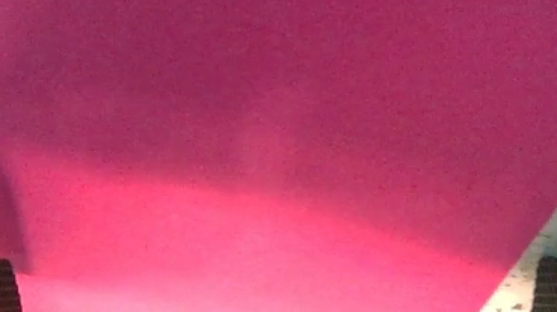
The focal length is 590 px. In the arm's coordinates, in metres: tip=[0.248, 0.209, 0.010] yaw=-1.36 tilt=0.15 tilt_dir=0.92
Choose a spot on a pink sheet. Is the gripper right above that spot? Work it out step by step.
Pink sheet: pixel (267, 115)
Going straight down, the gripper lands at: (275, 274)
Gap right in the picture: about -0.001 m
Gap up in the picture: about 0.029 m
Picture right, in the arm's axes = (cos(yaw), sin(yaw)) = (cos(-1.36), sin(-1.36)) = (0.209, -0.978)
Picture up, in the arm's axes = (-sin(yaw), cos(yaw)) = (0.978, 0.209)
Move = gap right * picture right + gap up * picture up = -0.001 * (0.209, -0.978) + 0.029 * (0.978, 0.209) = (0.028, 0.007) m
Target = tip + move = (0.248, 0.209) + (0.028, 0.007) = (0.276, 0.216) m
Distance to move = sqrt(0.028^2 + 0.007^2) = 0.029 m
Lined up (within 0.02 m)? 0.029 >= 0.02, so no
